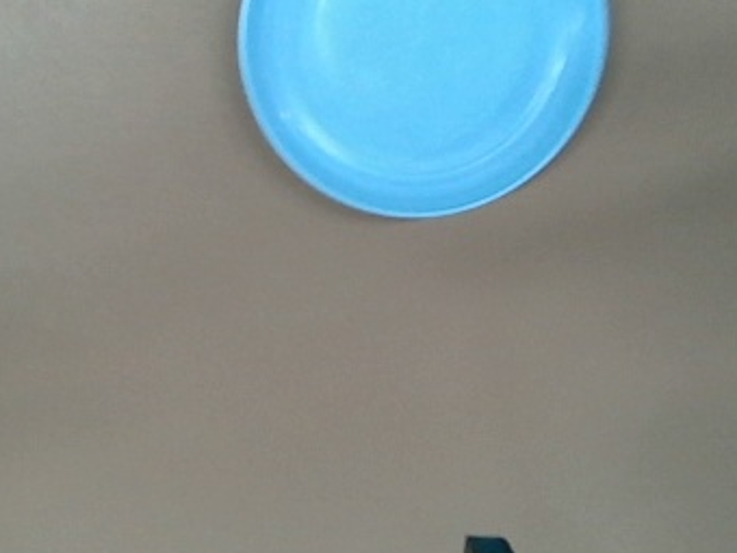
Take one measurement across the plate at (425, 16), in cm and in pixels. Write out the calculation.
Real size ≈ 20.2 cm
Edges: (239, 31), (608, 31)
Size in the image = 608 − 239 = 369 px
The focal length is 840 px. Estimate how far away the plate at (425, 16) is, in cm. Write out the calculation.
Depth = focal length × real size / size in the image = 840 × 20.2 / 369 = 46.0 cm
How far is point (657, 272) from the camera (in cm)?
51.0
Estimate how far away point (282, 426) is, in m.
0.574
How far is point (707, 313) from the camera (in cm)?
51.4
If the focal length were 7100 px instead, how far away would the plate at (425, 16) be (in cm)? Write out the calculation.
Depth = focal length × real size / size in the image = 7100 × 20.2 / 369 = 388.7 cm
